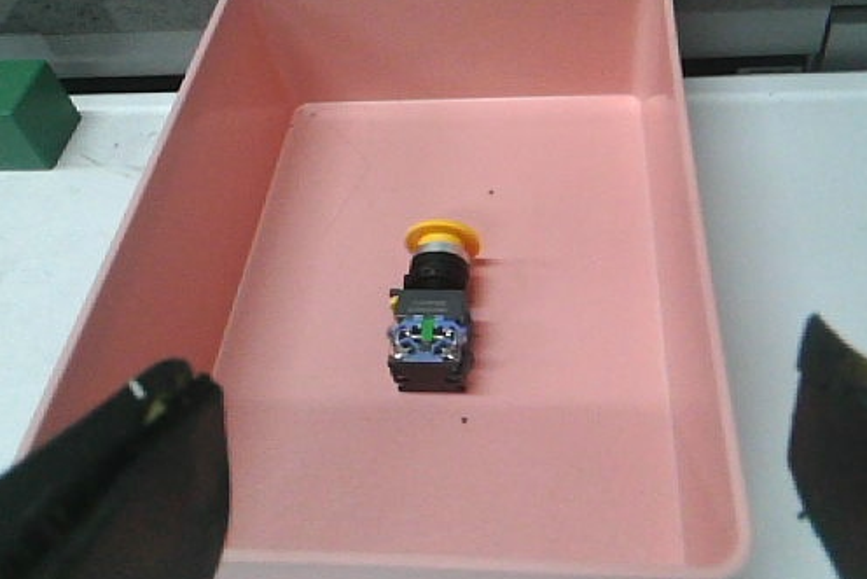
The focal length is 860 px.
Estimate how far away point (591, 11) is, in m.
0.478
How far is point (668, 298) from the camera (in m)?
0.391
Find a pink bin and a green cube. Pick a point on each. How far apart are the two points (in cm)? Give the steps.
Pink bin: pixel (362, 98), depth ≈ 53.7 cm
Green cube: pixel (9, 112), depth ≈ 49.8 cm
Gap across the image ≈ 19.7 cm
Depth gap = 53.7 - 49.8 = 3.9 cm
Distance = √(gap across the image² + depth gap²) = √(19.7² + 3.9²) = 20.1 cm
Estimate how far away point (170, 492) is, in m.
0.100
